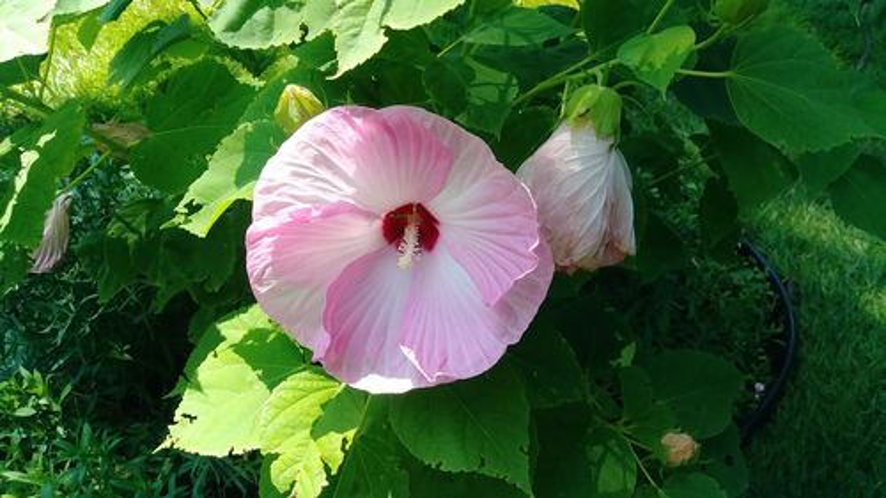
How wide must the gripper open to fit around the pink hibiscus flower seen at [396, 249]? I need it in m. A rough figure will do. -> Just about 0.19 m.
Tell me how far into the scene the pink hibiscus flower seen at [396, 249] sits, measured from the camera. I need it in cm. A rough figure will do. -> About 109 cm.
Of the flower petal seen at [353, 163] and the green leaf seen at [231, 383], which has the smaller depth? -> The flower petal is nearer the lens.
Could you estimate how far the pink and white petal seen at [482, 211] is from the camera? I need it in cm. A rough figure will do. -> Around 104 cm.
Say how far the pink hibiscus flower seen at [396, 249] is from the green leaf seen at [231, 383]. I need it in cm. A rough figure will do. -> About 24 cm, straight-line.
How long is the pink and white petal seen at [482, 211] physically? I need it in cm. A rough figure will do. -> Estimated 12 cm.
